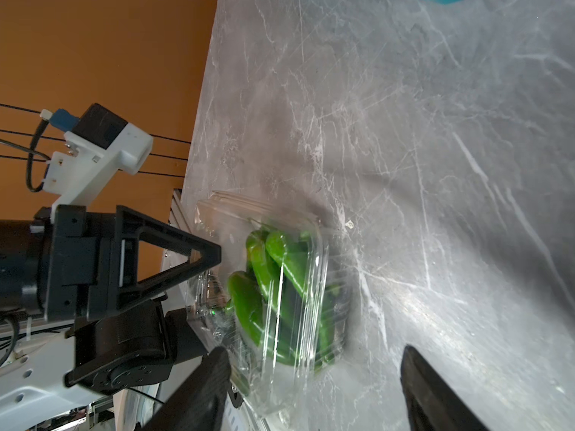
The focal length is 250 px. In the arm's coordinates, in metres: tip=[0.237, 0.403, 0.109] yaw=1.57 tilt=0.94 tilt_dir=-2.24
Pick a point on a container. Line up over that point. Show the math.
Container: pixel (266, 284)
Where the gripper would land: (424, 311)
Error right in the picture: about -0.105 m
Error up in the picture: about 0.006 m
Picture right, in the arm's axes = (cos(yaw), sin(yaw)) = (cos(1.57), sin(1.57)) = (0.001, 1.000)
Picture up, in the arm's axes = (-sin(yaw), cos(yaw)) = (-1.000, 0.001)
Move = error right * picture right + error up * picture up = -0.105 * (0.001, 1.000) + 0.006 * (-1.000, 0.001) = (-0.006, -0.105) m
Target = tip + move = (0.237, 0.403) + (-0.006, -0.105) = (0.231, 0.298) m
Length of the move = sqrt((-0.006)^2 + (-0.105)^2) = 0.105 m
Lined up before the move (within 0.02 m)? 0.105 >= 0.02, so no
